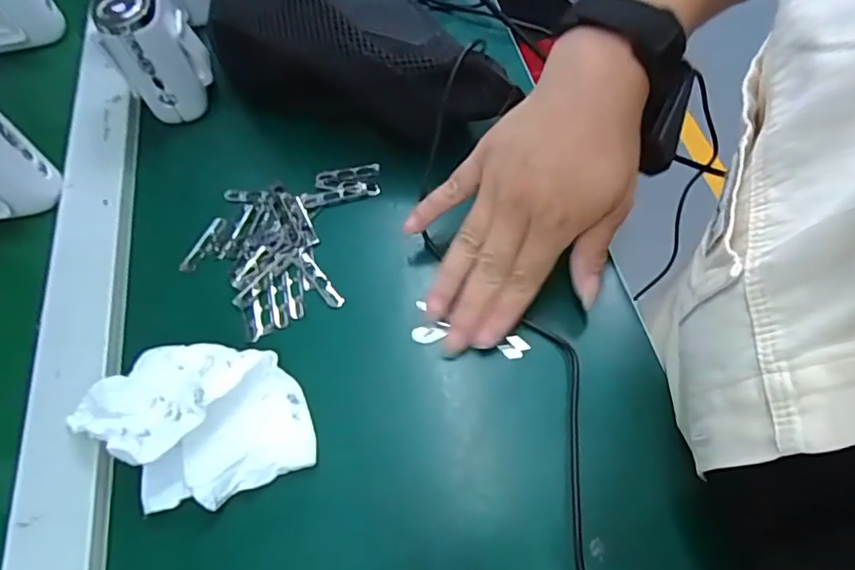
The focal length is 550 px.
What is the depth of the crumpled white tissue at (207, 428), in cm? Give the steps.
Edge pixels: (67, 425), (314, 426)
Real size: about 12.6 cm
Size in the image = sqrt((314 - 67)^2 + (426 - 425)^2) = 247 px
Distance = focal length * real size / size in the image = 550 * 12.6 / 247 = 28.1 cm
